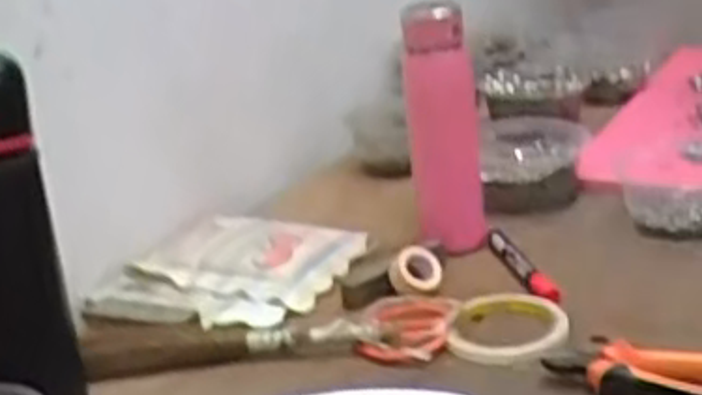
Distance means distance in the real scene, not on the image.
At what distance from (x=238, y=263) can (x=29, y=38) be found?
0.831 ft

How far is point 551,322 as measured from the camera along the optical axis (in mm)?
836

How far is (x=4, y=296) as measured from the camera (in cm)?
73.6

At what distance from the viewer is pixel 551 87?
4.145 ft

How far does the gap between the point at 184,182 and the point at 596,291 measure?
585 millimetres

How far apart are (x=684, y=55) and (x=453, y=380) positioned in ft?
2.551

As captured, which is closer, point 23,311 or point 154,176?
point 23,311

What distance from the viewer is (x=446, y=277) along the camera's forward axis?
91.3 cm

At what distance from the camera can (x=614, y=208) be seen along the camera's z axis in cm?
107.0

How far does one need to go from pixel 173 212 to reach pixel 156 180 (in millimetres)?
45

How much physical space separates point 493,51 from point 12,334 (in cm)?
87.6

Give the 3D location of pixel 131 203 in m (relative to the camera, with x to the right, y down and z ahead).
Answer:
(-0.249, 0.006, 1.281)

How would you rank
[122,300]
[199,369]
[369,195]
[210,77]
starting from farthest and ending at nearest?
[210,77]
[369,195]
[122,300]
[199,369]

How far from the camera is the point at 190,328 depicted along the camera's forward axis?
0.865m

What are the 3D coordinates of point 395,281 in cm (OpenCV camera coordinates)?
(3.8, 7.1, 92.3)

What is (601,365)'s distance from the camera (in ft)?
2.407

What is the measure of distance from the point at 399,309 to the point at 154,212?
51.4 centimetres

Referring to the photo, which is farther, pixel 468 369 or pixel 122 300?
pixel 122 300

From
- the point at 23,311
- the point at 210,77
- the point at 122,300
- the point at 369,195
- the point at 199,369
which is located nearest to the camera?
the point at 23,311

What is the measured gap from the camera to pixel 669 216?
38.10 inches

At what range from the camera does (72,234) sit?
1284mm

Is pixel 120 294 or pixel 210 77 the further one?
pixel 210 77

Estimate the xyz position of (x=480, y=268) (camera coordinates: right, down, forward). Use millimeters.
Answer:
(113, 62, 946)
